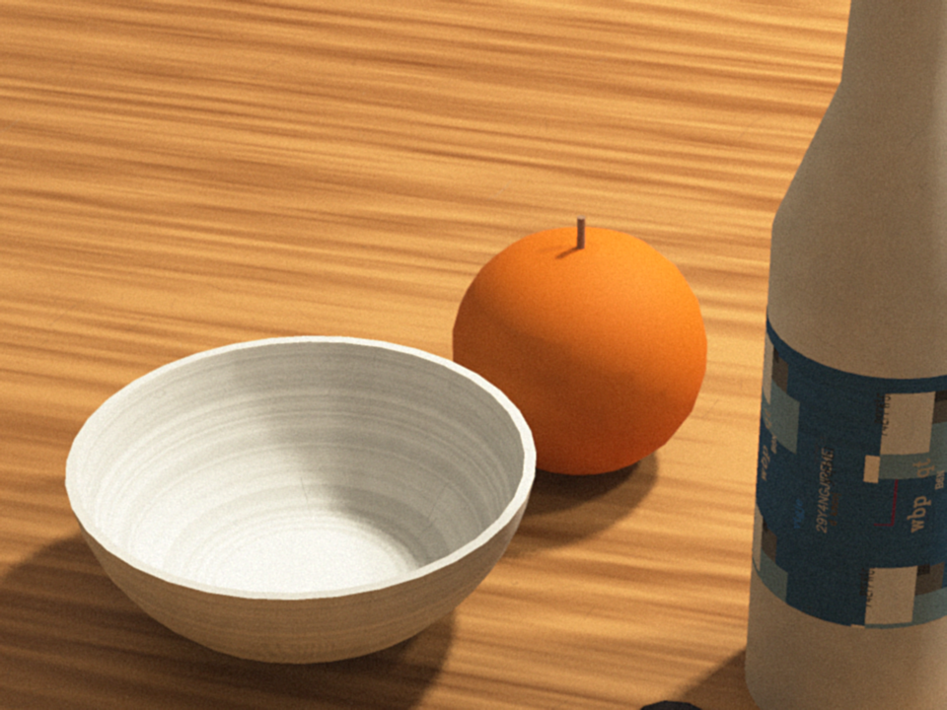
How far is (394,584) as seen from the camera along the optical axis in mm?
671

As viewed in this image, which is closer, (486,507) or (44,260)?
(486,507)

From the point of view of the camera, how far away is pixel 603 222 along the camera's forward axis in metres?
0.93

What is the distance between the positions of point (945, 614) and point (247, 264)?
1.064 ft

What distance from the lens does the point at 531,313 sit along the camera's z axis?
2.481ft

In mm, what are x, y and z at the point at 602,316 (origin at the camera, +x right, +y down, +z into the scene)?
(37, -11, 753)

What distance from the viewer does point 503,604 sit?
74.0 cm

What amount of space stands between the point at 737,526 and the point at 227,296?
0.690 feet

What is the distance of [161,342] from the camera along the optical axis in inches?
33.95

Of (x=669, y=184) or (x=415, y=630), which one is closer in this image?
(x=415, y=630)

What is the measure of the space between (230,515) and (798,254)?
21.6 centimetres

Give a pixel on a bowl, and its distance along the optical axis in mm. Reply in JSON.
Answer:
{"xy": [302, 493], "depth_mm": 773}

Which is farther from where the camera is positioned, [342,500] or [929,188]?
[342,500]

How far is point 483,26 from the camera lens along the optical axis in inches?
42.21

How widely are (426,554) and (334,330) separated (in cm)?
13.8

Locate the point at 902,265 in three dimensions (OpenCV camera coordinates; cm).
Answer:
(10.0, -2.1, 61.2)

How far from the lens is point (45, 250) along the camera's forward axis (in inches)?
36.03

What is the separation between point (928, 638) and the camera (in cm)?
67.0
